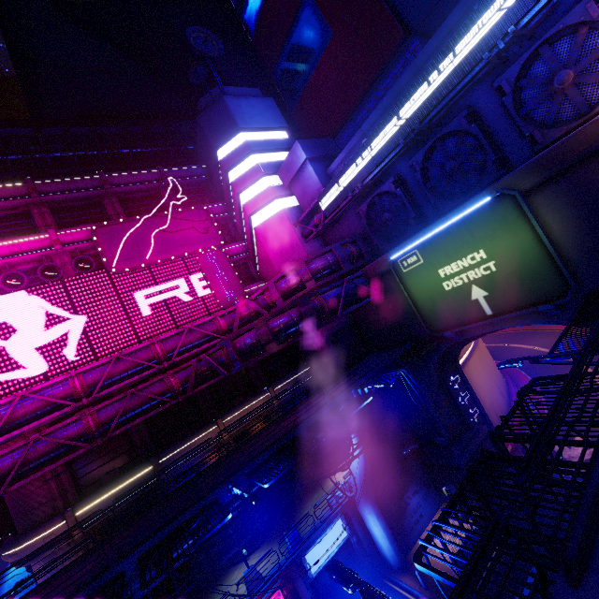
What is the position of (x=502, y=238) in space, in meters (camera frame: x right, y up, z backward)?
(9.47, 2.87, -14.00)

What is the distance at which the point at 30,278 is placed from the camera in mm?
22281

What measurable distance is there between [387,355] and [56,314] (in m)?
23.0

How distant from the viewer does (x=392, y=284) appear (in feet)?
67.2

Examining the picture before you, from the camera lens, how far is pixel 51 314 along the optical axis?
20.5m

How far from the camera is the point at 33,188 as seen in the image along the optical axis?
2322cm

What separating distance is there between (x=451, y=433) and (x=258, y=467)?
15848 mm

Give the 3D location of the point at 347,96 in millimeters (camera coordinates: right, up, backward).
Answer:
(4526, 19028, -28125)

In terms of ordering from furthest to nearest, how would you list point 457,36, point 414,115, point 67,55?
1. point 67,55
2. point 414,115
3. point 457,36

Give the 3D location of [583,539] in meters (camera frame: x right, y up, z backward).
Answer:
(3.43, -2.90, -3.62)

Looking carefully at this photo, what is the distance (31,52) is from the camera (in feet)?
139

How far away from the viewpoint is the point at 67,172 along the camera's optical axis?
33.0 metres

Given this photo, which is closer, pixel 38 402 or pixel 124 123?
pixel 38 402

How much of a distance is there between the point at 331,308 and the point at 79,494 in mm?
20474

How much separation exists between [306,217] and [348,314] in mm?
10471

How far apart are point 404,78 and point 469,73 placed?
4.61 meters

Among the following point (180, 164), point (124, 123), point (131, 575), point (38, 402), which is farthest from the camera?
point (180, 164)

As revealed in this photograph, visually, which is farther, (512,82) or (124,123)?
(124,123)

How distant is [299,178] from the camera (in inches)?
1043

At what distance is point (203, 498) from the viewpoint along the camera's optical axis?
467 inches

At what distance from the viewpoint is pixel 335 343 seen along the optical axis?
23.4 metres

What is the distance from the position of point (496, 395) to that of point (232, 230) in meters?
30.1

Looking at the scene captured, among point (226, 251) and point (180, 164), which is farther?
point (180, 164)
